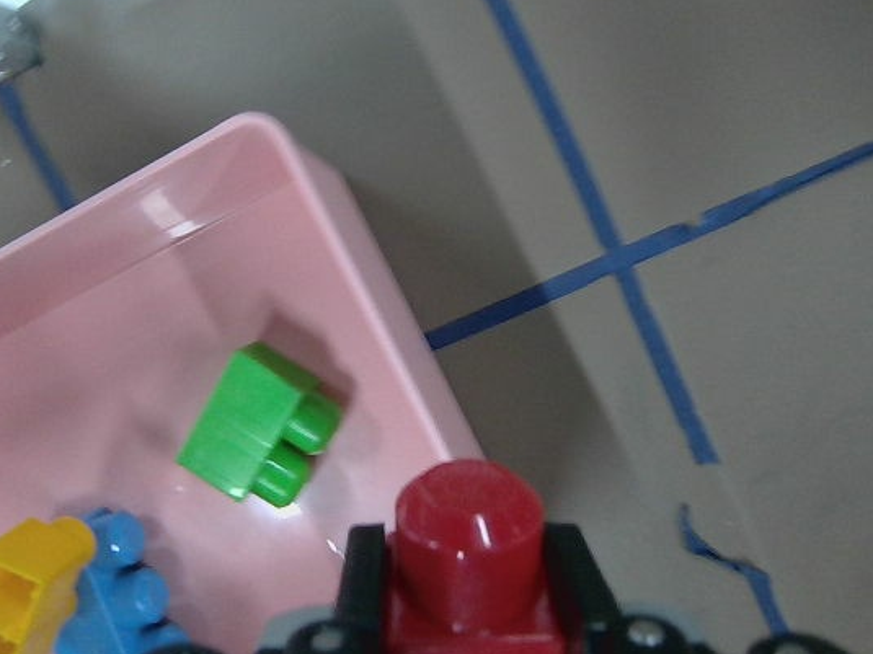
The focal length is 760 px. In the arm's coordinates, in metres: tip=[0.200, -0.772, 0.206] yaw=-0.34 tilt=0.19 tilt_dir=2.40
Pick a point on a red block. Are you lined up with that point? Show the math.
Red block: at (472, 553)
Going straight down, the gripper lands at: (463, 571)
Gap right in the image ≈ 0.004 m
Gap up in the image ≈ 0.015 m
Image right, in the arm's axes = (cos(yaw), sin(yaw)) = (cos(-0.34), sin(-0.34)) = (0.943, -0.333)
Image up, in the arm's axes = (-sin(yaw), cos(yaw)) = (0.333, 0.943)
Move = gap right × image right + gap up × image up = 0.004 × (0.943, -0.333) + 0.015 × (0.333, 0.943) = (0.009, 0.013) m
New position = tip + move = (0.200, -0.772) + (0.009, 0.013) = (0.209, -0.759) m
Length of the move = √(0.009² + 0.013²) = 0.016 m
Lined up (within 0.02 m)? 0.016 < 0.02, so yes
